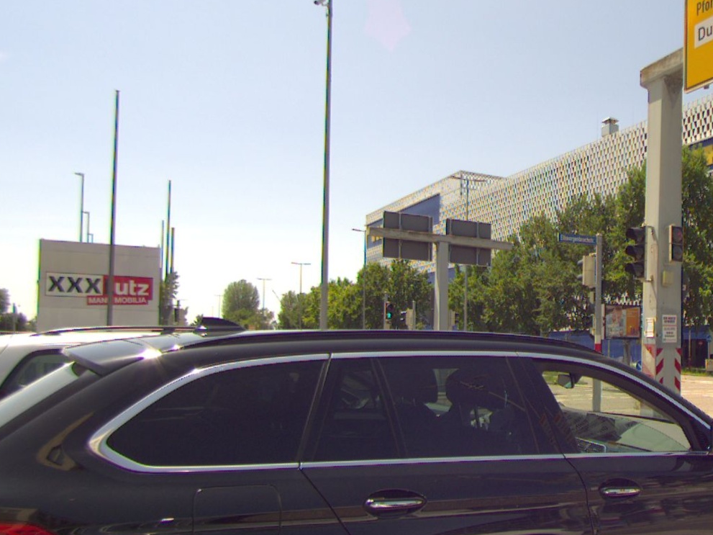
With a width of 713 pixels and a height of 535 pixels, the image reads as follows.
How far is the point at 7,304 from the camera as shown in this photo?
91.3ft

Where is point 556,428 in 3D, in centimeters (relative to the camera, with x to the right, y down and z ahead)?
(121, 94, 412)

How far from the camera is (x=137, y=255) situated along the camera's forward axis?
36591 mm

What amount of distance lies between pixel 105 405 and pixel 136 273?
35.5 m

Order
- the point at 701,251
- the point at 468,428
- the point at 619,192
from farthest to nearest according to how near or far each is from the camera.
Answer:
the point at 619,192 → the point at 701,251 → the point at 468,428

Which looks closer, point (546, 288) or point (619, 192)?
point (619, 192)

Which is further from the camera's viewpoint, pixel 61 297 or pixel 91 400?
pixel 61 297

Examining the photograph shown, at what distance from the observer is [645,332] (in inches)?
418

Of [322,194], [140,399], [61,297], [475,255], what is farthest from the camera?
[61,297]

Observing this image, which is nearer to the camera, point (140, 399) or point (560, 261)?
point (140, 399)

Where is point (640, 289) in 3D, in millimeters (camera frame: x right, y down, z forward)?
(4557, 296, 10834)

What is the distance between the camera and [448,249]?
29.1 metres

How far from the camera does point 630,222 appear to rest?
10933 mm

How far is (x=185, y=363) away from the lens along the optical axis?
240cm

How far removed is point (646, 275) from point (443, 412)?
838cm

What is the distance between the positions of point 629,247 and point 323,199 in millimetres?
14463

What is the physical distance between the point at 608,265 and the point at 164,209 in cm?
4014

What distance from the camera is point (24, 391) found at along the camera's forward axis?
8.39 feet

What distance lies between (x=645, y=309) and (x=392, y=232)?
58.4 ft

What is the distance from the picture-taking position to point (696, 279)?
177 ft

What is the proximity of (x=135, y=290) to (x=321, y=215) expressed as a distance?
51.2 feet

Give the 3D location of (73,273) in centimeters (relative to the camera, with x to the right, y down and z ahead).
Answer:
(-1274, 43, 3586)

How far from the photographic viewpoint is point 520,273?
252ft
